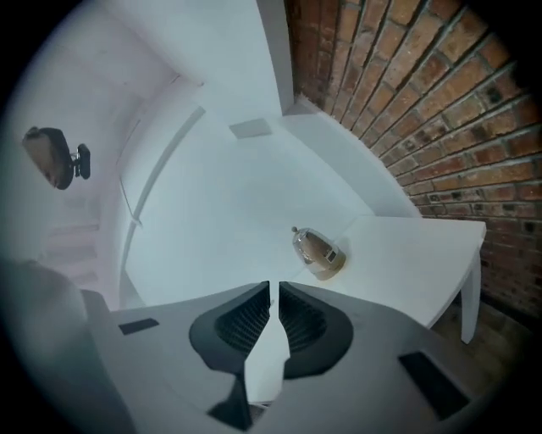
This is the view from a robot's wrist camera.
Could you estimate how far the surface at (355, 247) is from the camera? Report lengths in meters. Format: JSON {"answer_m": 0.45}
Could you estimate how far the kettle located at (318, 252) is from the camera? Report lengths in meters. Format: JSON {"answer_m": 0.43}
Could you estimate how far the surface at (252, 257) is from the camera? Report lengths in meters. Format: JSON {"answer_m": 0.76}
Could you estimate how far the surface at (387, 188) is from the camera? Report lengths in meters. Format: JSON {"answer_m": 0.45}
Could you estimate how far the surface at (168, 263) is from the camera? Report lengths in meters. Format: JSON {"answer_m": 0.94}
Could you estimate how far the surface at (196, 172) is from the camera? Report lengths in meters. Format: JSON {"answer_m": 0.82}
